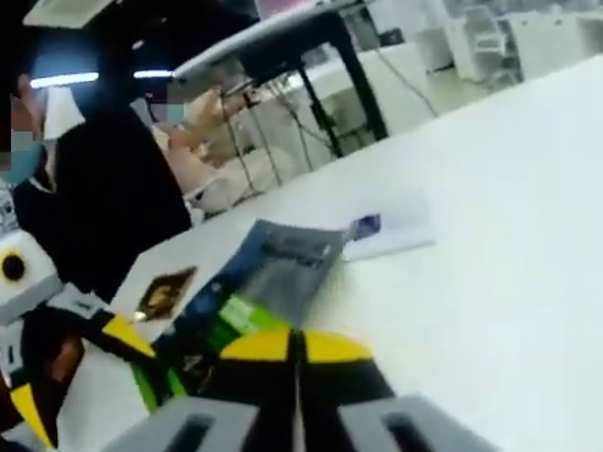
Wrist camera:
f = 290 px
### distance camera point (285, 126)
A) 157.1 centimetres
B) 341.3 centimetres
A)

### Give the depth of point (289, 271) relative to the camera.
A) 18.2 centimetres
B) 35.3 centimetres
A)

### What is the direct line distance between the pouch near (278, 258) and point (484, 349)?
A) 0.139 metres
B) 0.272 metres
A)

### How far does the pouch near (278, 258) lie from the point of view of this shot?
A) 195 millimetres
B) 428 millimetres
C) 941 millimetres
A)

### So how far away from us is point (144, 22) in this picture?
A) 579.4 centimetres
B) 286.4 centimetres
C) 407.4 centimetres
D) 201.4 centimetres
B)

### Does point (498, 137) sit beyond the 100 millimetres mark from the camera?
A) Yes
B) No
A)

